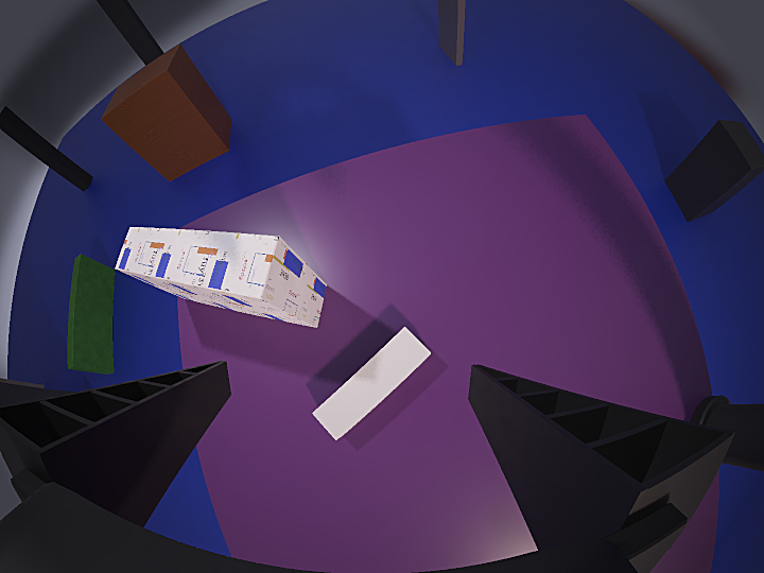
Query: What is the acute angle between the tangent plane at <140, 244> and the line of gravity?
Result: Around 90°.
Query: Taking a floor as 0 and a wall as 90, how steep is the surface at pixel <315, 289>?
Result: Around 90°.
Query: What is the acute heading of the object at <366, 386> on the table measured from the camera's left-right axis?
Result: Around 43°.
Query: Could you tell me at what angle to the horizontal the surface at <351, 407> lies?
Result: Around 0°.
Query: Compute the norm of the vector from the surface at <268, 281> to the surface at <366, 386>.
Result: Around 12 centimetres.
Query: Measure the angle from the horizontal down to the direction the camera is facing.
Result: Around 72°.
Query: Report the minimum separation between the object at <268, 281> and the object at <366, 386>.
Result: Around 6 centimetres.
